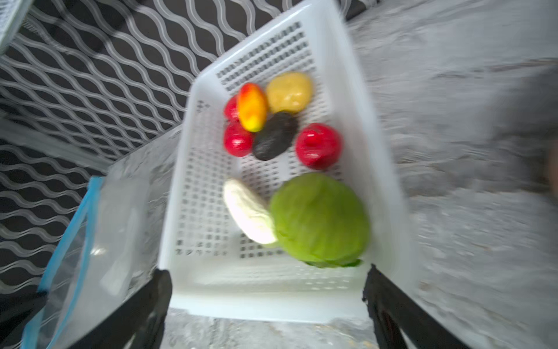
Prompt: I need the width of the fruit near 318,146. (in centimeters) Leave out the unit.
Response: 5.7

Prompt: The fruit near 318,146 is how far from the camera, in centimeters? Leave out the unit.
Response: 23.9

Prompt: distance from camera to the basket near 283,296, in centimeters? Leave out the unit.
Response: 15.2

